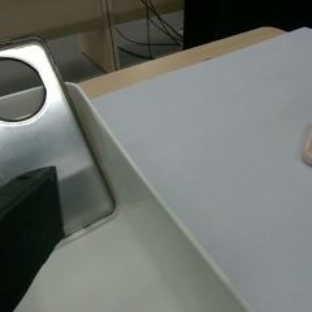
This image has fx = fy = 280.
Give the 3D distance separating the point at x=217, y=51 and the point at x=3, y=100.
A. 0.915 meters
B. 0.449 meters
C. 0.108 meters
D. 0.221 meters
B
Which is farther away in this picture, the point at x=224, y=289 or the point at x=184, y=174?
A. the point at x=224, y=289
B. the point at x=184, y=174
B
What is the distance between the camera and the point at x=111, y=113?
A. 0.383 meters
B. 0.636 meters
A
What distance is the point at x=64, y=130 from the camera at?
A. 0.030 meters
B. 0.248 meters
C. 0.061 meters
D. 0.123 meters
B
